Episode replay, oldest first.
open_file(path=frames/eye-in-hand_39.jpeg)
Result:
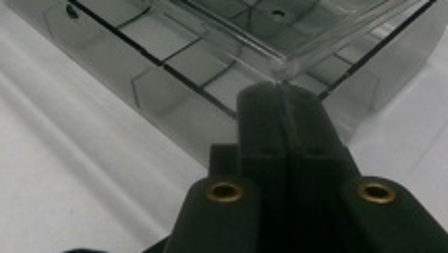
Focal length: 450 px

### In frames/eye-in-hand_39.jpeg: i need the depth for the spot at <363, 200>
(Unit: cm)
~6.7 cm

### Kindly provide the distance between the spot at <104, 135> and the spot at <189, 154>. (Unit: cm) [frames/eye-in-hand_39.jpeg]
~3.5 cm

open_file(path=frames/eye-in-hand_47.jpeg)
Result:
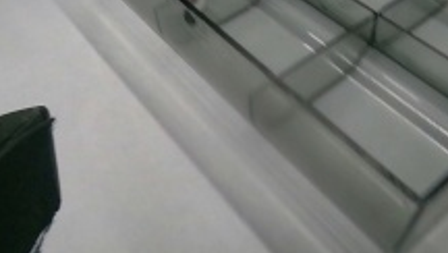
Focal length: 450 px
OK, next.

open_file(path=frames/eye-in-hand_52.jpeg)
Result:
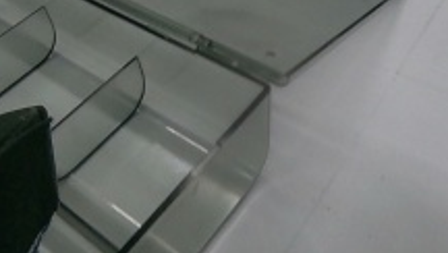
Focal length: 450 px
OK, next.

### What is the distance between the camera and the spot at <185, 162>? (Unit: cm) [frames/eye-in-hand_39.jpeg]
~16.4 cm

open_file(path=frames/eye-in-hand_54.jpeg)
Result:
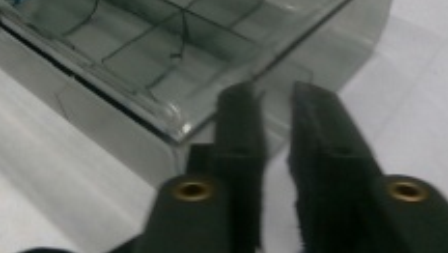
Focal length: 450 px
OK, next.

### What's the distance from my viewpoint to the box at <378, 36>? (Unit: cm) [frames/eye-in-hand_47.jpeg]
~16.9 cm

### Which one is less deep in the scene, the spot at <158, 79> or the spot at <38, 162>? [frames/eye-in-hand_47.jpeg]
The spot at <38, 162>

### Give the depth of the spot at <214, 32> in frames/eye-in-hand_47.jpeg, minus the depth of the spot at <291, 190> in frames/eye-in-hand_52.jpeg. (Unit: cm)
-2.7 cm

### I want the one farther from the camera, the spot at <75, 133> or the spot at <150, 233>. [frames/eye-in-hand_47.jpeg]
The spot at <75, 133>

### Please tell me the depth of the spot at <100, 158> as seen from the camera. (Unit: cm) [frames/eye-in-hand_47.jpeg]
~16.7 cm

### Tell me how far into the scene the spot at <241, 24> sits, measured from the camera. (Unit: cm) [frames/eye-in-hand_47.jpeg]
~20.2 cm

